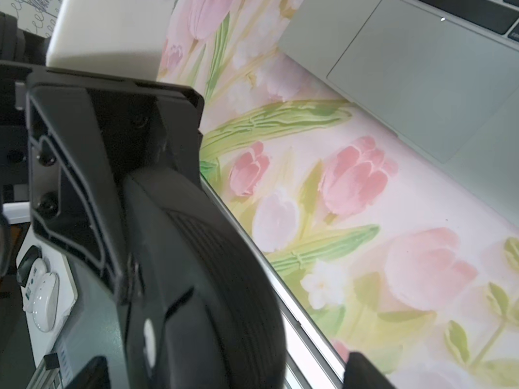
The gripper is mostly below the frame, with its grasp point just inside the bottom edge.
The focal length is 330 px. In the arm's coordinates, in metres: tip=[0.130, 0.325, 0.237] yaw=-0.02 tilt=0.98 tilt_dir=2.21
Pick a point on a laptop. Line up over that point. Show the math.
Laptop: at (501, 25)
Going straight down, the gripper lands at: (418, 314)
Gap right in the image ≈ 0.082 m
Gap up in the image ≈ 0.195 m
Image right, in the arm's axes = (cos(yaw), sin(yaw)) = (cos(-0.02), sin(-0.02)) = (1.000, -0.020)
Image up, in the arm's axes = (-sin(yaw), cos(yaw)) = (0.020, 1.000)
Move = gap right * image right + gap up * image up = 0.082 * (1.000, -0.020) + 0.195 * (0.020, 1.000) = (0.086, 0.193) m
Target = tip + move = (0.130, 0.325) + (0.086, 0.193) = (0.216, 0.518) m
Length of the move = sqrt(0.086^2 + 0.193^2) = 0.211 m
Lined up before moving (within 0.02 m)? 0.211 >= 0.02, so no
